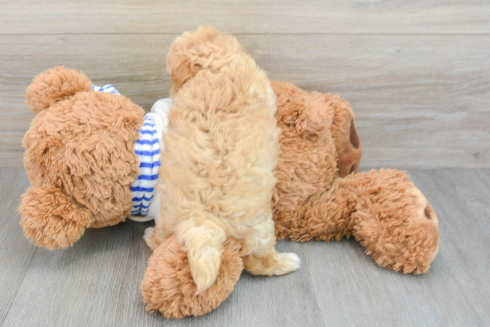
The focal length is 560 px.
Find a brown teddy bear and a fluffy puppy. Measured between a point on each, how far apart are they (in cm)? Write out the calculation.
Brown teddy bear: pixel (302, 197), depth: about 62.6 cm
Fluffy puppy: pixel (218, 159), depth: about 54.9 cm
Difference across the image: about 10.8 cm
Depth difference = 62.6 - 54.9 = 7.7 cm
Straight-line distance = sqrt(difference across the image^2 + depth difference^2) = sqrt(10.8^2 + 7.7^2) = 13.3 cm
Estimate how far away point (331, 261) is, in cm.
61.4
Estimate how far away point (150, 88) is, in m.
0.73
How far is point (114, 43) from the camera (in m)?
0.71
